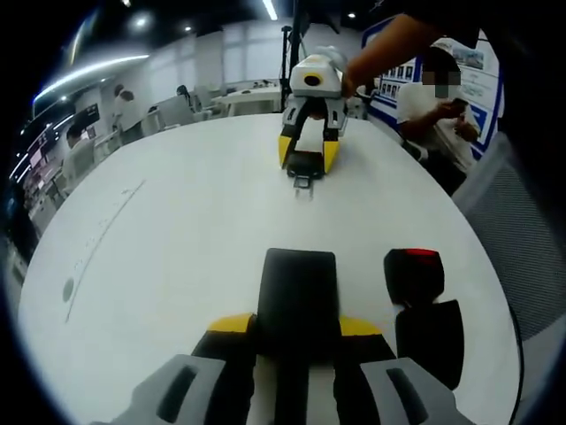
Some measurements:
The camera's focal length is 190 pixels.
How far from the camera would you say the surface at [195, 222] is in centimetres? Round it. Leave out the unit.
20
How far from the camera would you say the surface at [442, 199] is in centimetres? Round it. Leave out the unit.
24
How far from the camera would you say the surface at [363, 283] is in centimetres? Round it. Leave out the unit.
15
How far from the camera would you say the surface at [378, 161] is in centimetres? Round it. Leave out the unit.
32
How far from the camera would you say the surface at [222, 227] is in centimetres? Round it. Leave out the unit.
19
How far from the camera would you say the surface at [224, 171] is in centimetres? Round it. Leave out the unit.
28
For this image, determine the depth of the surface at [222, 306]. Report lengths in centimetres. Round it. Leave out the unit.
13
